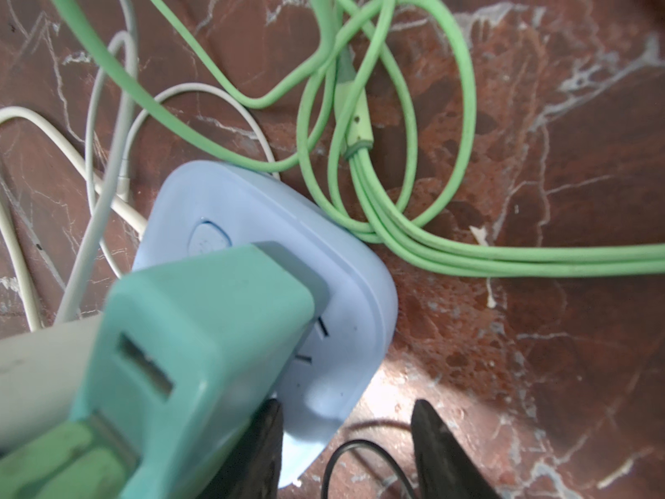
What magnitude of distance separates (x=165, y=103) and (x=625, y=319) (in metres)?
0.207

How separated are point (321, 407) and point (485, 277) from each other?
68mm

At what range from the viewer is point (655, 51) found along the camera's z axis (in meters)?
0.071

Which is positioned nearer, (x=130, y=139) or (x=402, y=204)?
(x=402, y=204)

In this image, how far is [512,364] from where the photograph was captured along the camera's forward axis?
9.4 centimetres

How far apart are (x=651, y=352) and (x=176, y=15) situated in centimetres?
22.3

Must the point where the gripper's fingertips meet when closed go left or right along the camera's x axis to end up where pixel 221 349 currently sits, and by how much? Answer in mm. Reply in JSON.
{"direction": "left", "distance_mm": 22}

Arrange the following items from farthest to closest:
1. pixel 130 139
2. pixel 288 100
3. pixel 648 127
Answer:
pixel 130 139
pixel 288 100
pixel 648 127

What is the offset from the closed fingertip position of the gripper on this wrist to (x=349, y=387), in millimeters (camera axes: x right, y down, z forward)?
(2, -13, -11)

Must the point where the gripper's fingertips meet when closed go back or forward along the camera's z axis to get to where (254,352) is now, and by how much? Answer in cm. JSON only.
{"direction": "back", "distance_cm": 4.0}

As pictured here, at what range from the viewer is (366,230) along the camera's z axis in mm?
103

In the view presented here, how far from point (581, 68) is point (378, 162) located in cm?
6.4

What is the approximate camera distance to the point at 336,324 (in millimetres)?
82

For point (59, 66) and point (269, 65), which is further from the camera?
point (59, 66)

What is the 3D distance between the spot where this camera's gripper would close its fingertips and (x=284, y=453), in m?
0.024

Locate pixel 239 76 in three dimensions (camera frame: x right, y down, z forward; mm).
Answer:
(-41, -72, 128)

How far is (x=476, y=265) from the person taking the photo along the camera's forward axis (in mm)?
88

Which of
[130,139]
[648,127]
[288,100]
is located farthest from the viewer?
[130,139]

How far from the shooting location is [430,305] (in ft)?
0.339

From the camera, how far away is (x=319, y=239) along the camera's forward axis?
86mm

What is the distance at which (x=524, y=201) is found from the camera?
0.087 meters

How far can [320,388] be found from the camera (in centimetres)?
8.7

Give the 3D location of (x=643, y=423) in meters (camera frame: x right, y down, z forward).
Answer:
(0.095, 0.049, 0.080)

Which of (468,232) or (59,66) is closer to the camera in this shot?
(468,232)

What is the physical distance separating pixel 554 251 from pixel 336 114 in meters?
0.081

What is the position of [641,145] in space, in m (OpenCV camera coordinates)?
(0.086, -0.027, 0.074)

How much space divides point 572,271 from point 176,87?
179 millimetres
